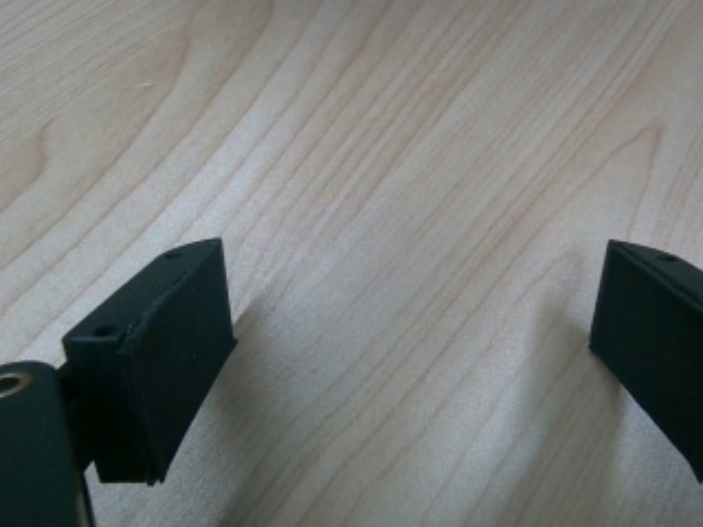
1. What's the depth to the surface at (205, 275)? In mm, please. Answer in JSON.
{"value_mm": 82}
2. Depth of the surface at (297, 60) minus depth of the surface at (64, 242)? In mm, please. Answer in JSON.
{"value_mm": 24}
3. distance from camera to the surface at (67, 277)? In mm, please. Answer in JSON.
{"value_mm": 113}
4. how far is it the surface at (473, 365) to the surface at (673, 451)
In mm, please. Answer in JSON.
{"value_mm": 42}
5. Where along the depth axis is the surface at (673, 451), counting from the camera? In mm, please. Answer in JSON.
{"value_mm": 91}
